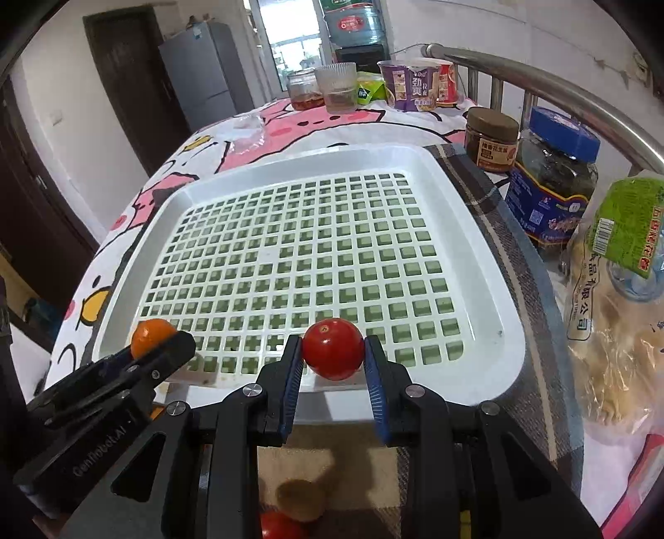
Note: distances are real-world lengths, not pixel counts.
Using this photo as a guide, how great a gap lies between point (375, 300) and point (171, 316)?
0.164 metres

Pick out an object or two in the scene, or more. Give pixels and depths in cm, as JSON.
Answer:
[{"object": "tomato", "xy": [333, 348], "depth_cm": 10.4}]

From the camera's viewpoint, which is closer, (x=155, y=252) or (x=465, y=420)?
(x=465, y=420)

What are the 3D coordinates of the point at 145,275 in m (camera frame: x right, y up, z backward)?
(-0.191, 0.001, -0.214)

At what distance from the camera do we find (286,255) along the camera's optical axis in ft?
0.655

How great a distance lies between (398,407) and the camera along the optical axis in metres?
0.071

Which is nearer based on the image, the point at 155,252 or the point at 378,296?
the point at 378,296

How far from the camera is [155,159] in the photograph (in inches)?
59.11

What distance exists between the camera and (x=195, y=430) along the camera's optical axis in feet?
0.198

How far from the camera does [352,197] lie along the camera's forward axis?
0.763 ft

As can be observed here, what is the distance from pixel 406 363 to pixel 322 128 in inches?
16.26

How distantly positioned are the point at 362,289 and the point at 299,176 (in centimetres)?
16.2

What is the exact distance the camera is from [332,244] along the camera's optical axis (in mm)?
198

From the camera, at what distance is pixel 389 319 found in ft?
0.497

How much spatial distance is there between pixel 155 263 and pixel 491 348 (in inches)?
11.89

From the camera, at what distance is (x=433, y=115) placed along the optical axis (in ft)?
1.261

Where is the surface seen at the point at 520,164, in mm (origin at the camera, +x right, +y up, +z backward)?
(147, 87, -142)
